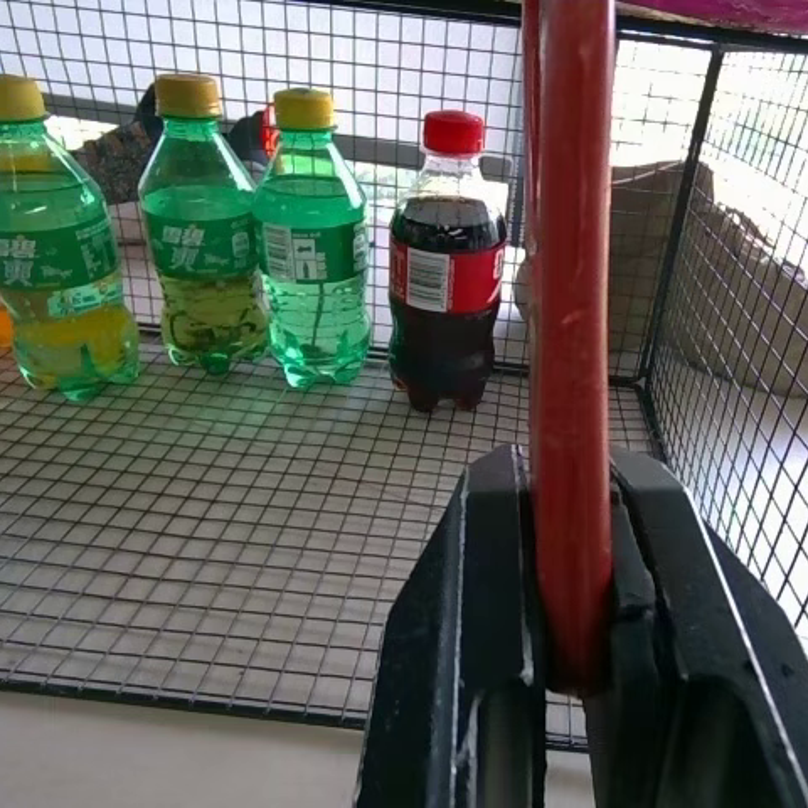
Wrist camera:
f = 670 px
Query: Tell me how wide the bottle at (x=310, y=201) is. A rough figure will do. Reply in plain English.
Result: It measures about 2 inches.
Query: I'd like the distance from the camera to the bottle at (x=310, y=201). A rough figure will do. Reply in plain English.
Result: Somewhere near 13 inches.
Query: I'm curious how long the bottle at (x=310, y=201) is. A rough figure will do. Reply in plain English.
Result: Around 6 inches, longest side.
